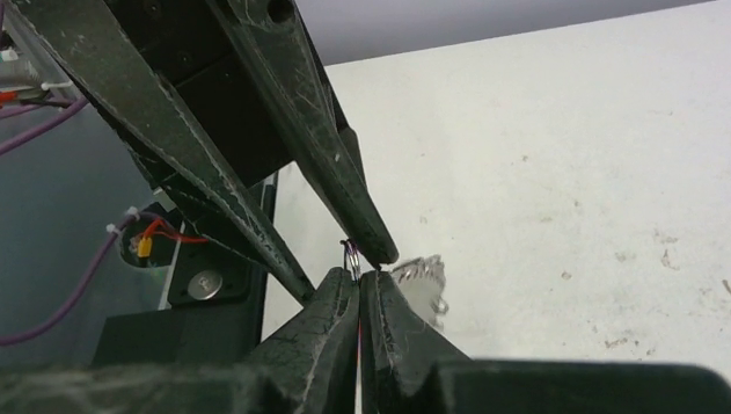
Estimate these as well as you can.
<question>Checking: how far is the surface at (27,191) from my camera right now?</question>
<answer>The z-distance from the camera to the surface at (27,191) is 57 centimetres.</answer>
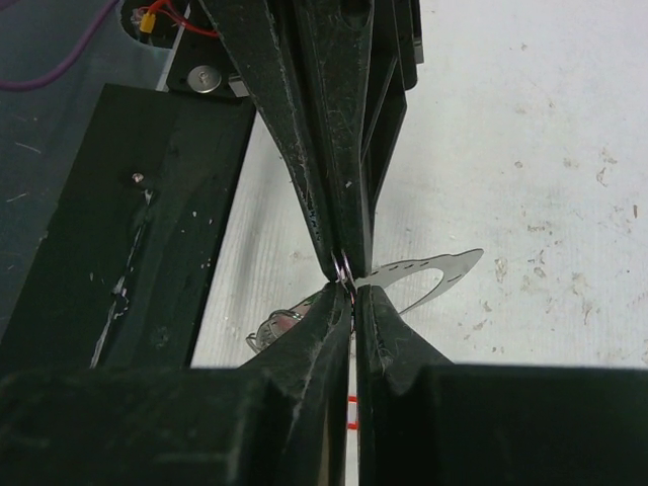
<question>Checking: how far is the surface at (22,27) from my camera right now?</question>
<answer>The z-distance from the camera to the surface at (22,27) is 43 centimetres.</answer>
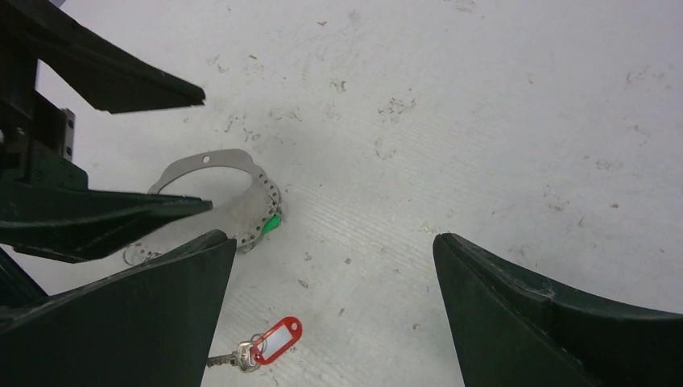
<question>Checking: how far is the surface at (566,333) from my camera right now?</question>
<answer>The z-distance from the camera to the surface at (566,333) is 6 centimetres.</answer>
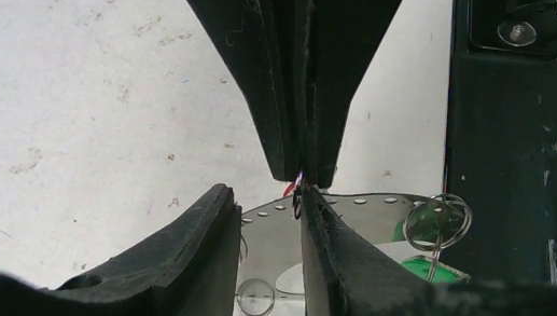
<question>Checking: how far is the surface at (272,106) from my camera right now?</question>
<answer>The z-distance from the camera to the surface at (272,106) is 11 centimetres.</answer>
